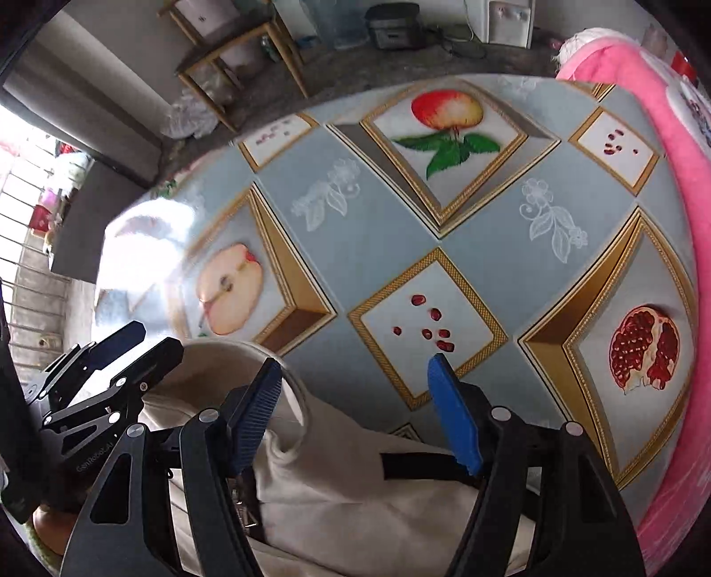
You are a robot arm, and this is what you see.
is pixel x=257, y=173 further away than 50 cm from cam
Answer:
Nope
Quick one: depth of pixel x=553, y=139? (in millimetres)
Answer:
~143 mm
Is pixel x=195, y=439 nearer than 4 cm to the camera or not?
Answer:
Nope
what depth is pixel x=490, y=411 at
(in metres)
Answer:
~0.073 m
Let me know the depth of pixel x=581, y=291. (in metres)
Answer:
~0.123 m
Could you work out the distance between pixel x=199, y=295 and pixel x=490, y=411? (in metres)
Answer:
~0.218 m
